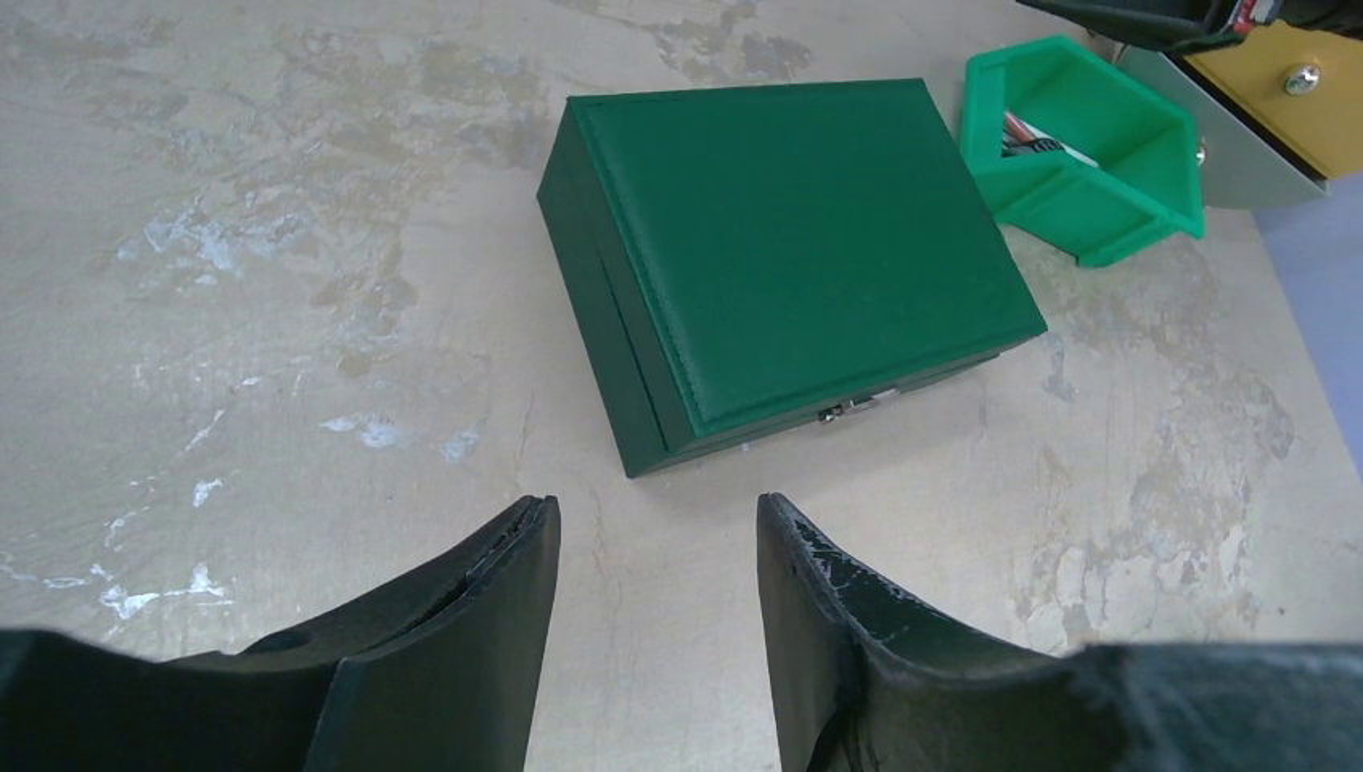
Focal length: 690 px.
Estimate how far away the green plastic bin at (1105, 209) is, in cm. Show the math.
Actual size ~ 16.8 cm
Opposite edges: (1071, 41), (1089, 265)
Size in the image = sqrt((1089 - 1071)**2 + (265 - 41)**2) = 225 px
Depth = focal length * actual size / size in the image = 690 * 16.8 / 225 = 51.5 cm
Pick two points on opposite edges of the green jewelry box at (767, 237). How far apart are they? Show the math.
Actual size ~ 23.9 cm
Opposite edges: (570, 300), (968, 173)
Size in the image = sqrt((968 - 570)**2 + (300 - 173)**2) = 418 px
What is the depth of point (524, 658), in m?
0.11
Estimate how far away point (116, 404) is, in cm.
29.0
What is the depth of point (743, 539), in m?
0.38
